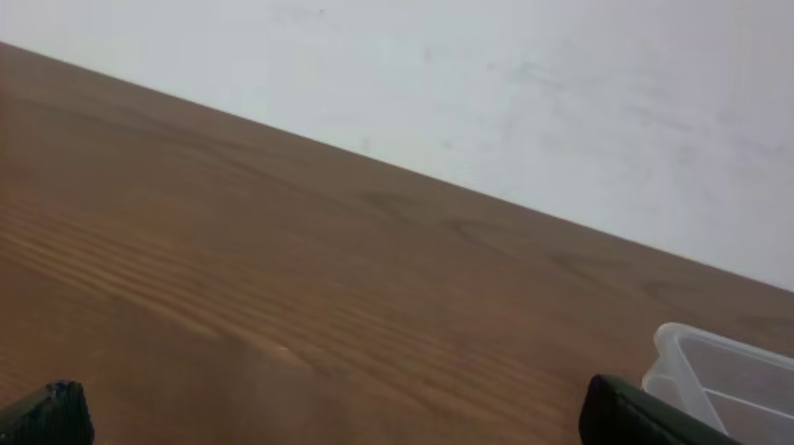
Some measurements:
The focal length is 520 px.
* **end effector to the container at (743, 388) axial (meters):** 0.144
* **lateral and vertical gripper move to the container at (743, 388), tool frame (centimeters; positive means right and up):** 23.3, -13.6
